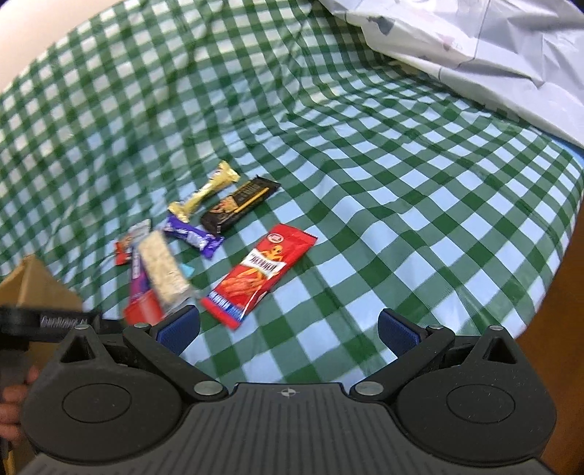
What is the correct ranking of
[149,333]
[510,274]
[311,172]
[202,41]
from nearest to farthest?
[149,333] → [510,274] → [311,172] → [202,41]

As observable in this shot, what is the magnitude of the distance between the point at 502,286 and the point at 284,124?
0.464 metres

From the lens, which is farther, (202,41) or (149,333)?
(202,41)

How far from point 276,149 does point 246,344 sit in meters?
0.331

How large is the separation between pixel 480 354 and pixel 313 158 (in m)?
0.377

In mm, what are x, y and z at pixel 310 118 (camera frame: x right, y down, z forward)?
(41, -247, 499)

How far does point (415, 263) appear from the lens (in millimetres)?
241

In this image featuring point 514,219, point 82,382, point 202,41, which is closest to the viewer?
point 82,382

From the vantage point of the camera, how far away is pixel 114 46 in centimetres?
36.7

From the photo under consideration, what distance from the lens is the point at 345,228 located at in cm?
30.1

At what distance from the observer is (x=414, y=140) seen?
1.266 feet

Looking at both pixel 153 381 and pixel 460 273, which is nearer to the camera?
pixel 153 381

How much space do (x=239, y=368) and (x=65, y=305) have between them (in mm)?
299

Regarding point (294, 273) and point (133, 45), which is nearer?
point (294, 273)

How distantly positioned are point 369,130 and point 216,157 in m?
0.280

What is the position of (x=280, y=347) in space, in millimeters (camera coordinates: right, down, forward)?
(-7, 93, 234)

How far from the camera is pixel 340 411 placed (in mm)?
49

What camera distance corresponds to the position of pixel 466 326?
7.69 inches

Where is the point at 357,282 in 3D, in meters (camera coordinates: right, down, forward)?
(0.066, 0.037, 0.258)

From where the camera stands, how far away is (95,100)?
0.399m

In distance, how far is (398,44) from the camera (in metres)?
0.472

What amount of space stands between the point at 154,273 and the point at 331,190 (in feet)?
0.796

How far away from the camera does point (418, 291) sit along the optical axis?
0.226 meters
